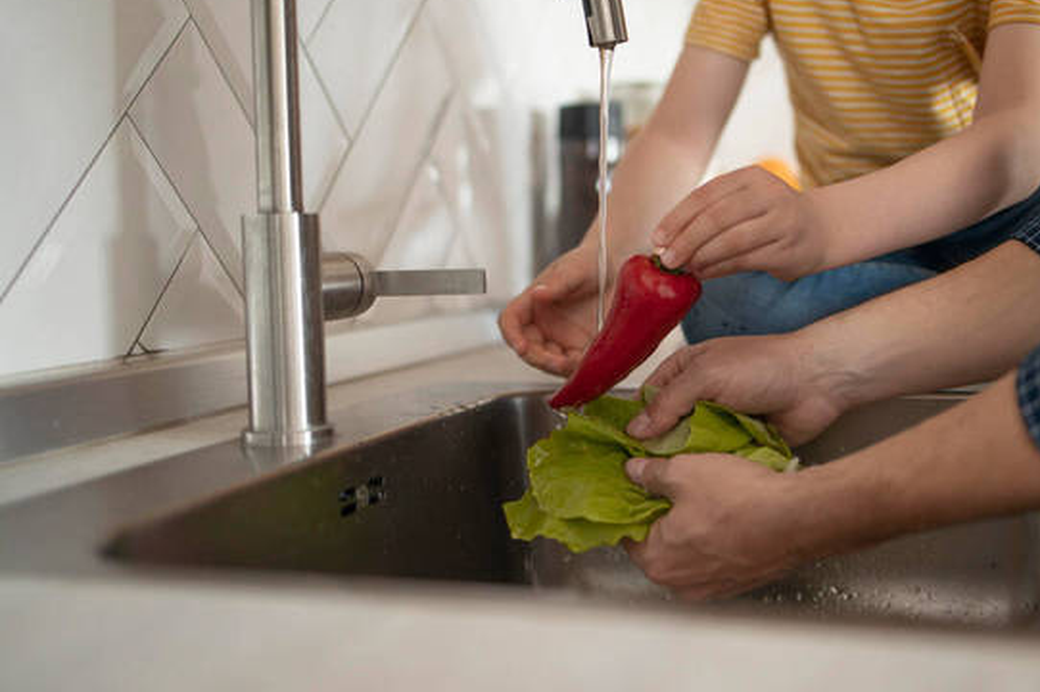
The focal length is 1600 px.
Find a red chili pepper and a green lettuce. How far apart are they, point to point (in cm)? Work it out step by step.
Red chili pepper: pixel (630, 326), depth ≈ 112.2 cm
Green lettuce: pixel (599, 478), depth ≈ 109.5 cm
Difference across the image ≈ 10.6 cm
Depth difference = 112.2 - 109.5 = 2.7 cm
Total distance = sqrt(difference across the image^2 + depth difference^2) = sqrt(10.6^2 + 2.7^2) = 10.9 cm
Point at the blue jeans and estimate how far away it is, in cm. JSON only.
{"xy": [850, 278], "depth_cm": 138.9}
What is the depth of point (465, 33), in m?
1.630
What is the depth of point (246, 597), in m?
0.776
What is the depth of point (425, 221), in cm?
154.6
